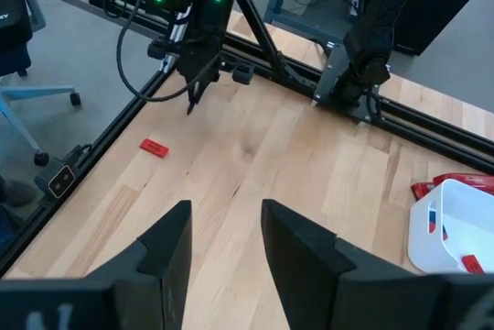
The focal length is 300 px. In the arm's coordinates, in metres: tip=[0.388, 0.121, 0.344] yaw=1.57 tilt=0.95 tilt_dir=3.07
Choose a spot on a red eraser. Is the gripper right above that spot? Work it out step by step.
Red eraser: pixel (155, 148)
Spot straight below the gripper: (186, 322)
Offset right in the picture ≈ -0.067 m
Offset up in the picture ≈ 0.276 m
Picture right, in the arm's axes = (cos(yaw), sin(yaw)) = (cos(1.57), sin(1.57)) = (0.001, 1.000)
Picture up, in the arm's axes = (-sin(yaw), cos(yaw)) = (-1.000, 0.001)
Move = offset right × picture right + offset up × picture up = -0.067 × (0.001, 1.000) + 0.276 × (-1.000, 0.001) = (-0.276, -0.067) m
Goal = tip + move = (0.388, 0.121) + (-0.276, -0.067) = (0.112, 0.054) m
Length of the move = √((-0.276)² + (-0.067)²) = 0.284 m
Lined up (within 0.02 m)? 0.284 ≥ 0.02, so no
